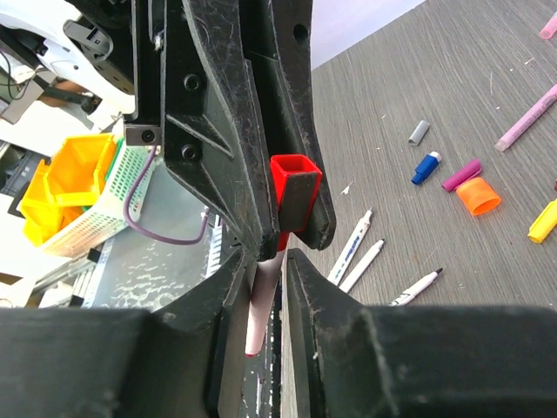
Operator: how much further forward from the fingertips to the pink pen at <544, 104>
No need to be exact.
Robot: It's 0.21 meters.
Operator: how far is the white pen at <374, 252> off the gripper centerline, left or right? No need to be exact.
Robot: Maybe 0.11 meters right.
Operator: Under 0.13 meters from my fingertips to the purple cap at <471, 170>?
Robot: no
Operator: Tell me the sideways offset of the yellow cap at <546, 221> relative to the end effector. No need to be exact.
Robot: 0.23 meters right or so.
Operator: For the next grasp on the pink pen at <544, 104>, shift left or shift right?
Robot: Right, I think.
Operator: How far forward, along the gripper's axis, is the yellow cap at <546, 221> from the tips of the jaws? No need to be exact.
Robot: Still 0.09 meters.
